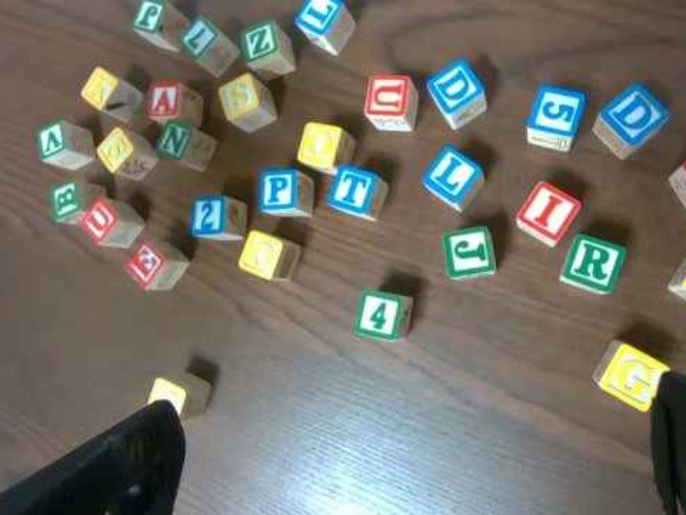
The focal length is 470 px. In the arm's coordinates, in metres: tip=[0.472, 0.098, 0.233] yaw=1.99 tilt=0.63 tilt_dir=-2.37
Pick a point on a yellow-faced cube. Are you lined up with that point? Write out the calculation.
Yellow-faced cube: pixel (269, 258)
Spot straight below the gripper: (487, 357)
Gap right in the image ≈ -0.154 m
Gap up in the image ≈ 0.070 m
Image right, in the arm's axes = (cos(yaw), sin(yaw)) = (cos(1.99), sin(1.99)) = (-0.407, 0.913)
Image up, in the arm's axes = (-sin(yaw), cos(yaw)) = (-0.913, -0.407)
Move = gap right × image right + gap up × image up = -0.154 × (-0.407, 0.913) + 0.070 × (-0.913, -0.407) = (-0.001, -0.169) m
Target = tip + move = (0.472, 0.098) + (-0.001, -0.169) = (0.471, -0.071) m
Length of the move = √((-0.001)² + (-0.169)²) = 0.169 m
Lined up (within 0.02 m)? 0.169 ≥ 0.02, so no
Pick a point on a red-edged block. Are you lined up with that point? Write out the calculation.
Red-edged block: pixel (548, 212)
Spot straight below the gripper: (487, 357)
Gap right in the image ≈ 0.043 m
Gap up in the image ≈ 0.091 m
Image right, in the arm's axes = (cos(yaw), sin(yaw)) = (cos(1.99), sin(1.99)) = (-0.407, 0.913)
Image up, in the arm's axes = (-sin(yaw), cos(yaw)) = (-0.913, -0.407)
Move = gap right × image right + gap up × image up = 0.043 × (-0.407, 0.913) + 0.091 × (-0.913, -0.407) = (-0.101, 0.002) m
Target = tip + move = (0.472, 0.098) + (-0.101, 0.002) = (0.371, 0.100) m
Length of the move = √((-0.101)² + 0.002²) = 0.101 m
Lined up (within 0.02 m)? 0.101 ≥ 0.02, so no
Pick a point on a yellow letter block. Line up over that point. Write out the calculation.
Yellow letter block: pixel (628, 374)
Spot straight below the gripper: (487, 357)
Gap right in the image ≈ 0.084 m
Gap up in the image ≈ -0.007 m
Image right, in the arm's axes = (cos(yaw), sin(yaw)) = (cos(1.99), sin(1.99)) = (-0.407, 0.913)
Image up, in the arm's axes = (-sin(yaw), cos(yaw)) = (-0.913, -0.407)
Move = gap right × image right + gap up × image up = 0.084 × (-0.407, 0.913) + (-0.007) × (-0.913, -0.407) = (-0.028, 0.080) m
Target = tip + move = (0.472, 0.098) + (-0.028, 0.080) = (0.444, 0.178) m
Length of the move = √((-0.028)² + 0.080²) = 0.085 m
Lined up before the move (within 0.02 m)? 0.085 ≥ 0.02, so no
